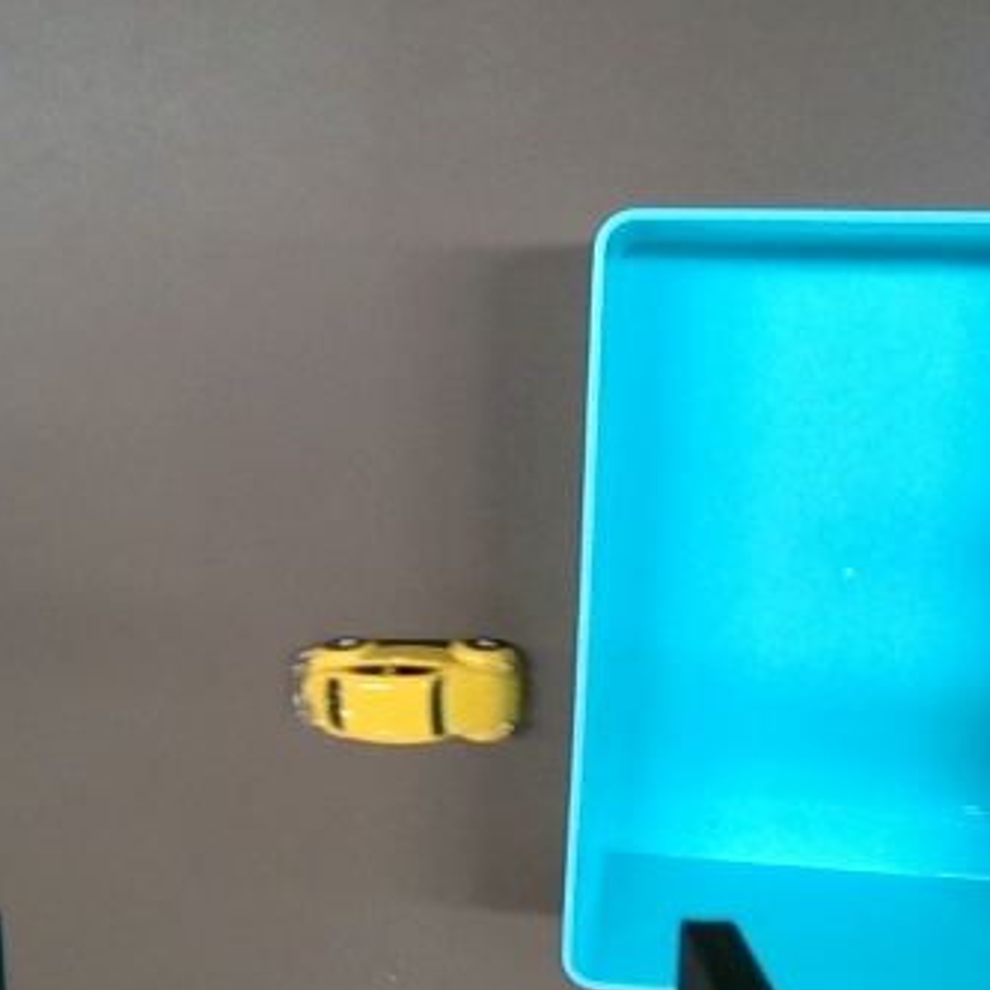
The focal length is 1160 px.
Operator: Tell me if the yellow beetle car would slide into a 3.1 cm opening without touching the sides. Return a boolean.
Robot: false
